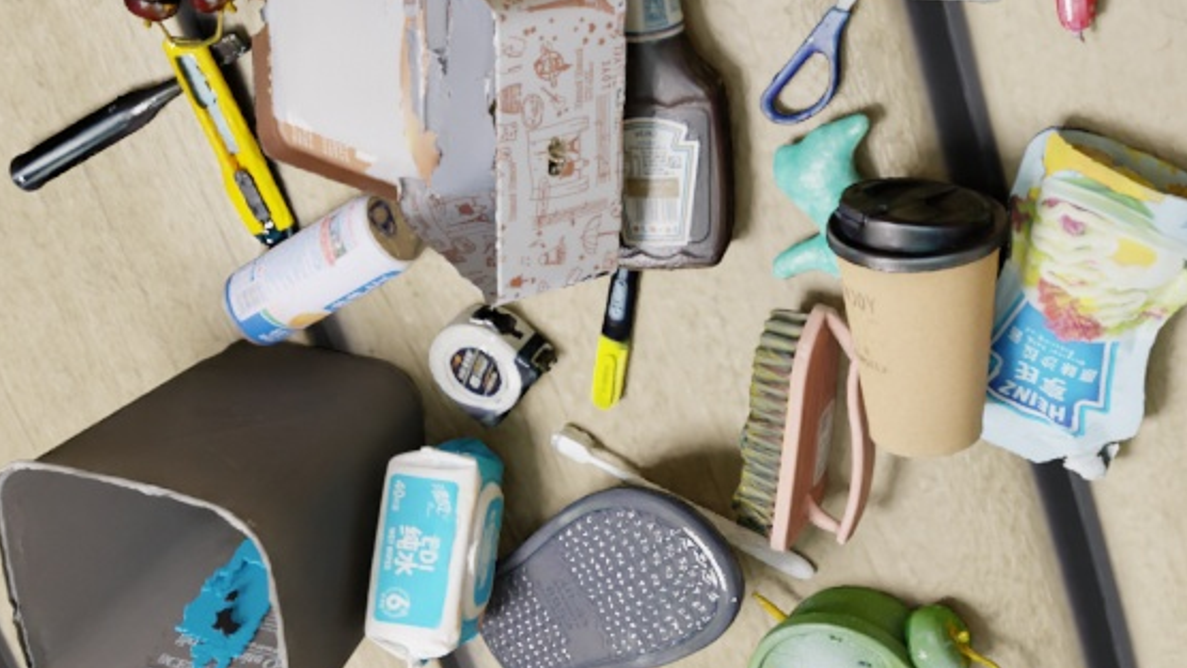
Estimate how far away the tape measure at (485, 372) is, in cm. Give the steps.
Edges: (525, 319), (449, 400)
Physical size across the line of sight ≈ 6.8 cm
Apparent size = sqrt((525 - 449)^2 + (400 - 319)^2) = 111 px
Focal length ≈ 1960 px
Depth = focal length * physical size / apparent size = 1960 * 6.8 / 111 = 120.1 cm
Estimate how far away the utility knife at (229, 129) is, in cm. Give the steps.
Edges: (181, 36), (278, 241)
Physical size across the line of sight ≈ 14.0 cm
Apparent size = sqrt((278 - 181)^2 + (241 - 36)^2) = 227 px
Depth = focal length * physical size / apparent size = 1960 * 14.0 / 227 = 120.9 cm
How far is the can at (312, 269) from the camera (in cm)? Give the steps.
Edges: (230, 320), (405, 220)
Physical size across the line of sight ≈ 12.4 cm
Apparent size = sqrt((405 - 230)^2 + (320 - 220)^2) = 202 px
Depth = focal length * physical size / apparent size = 1960 * 12.4 / 202 = 120.3 cm
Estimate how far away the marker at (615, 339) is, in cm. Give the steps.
Edges: (628, 268), (604, 409)
Physical size across the line of sight ≈ 8.5 cm
Apparent size = sqrt((628 - 604)^2 + (409 - 268)^2) = 143 px
Depth = focal length * physical size / apparent size = 1960 * 8.5 / 143 = 116.5 cm
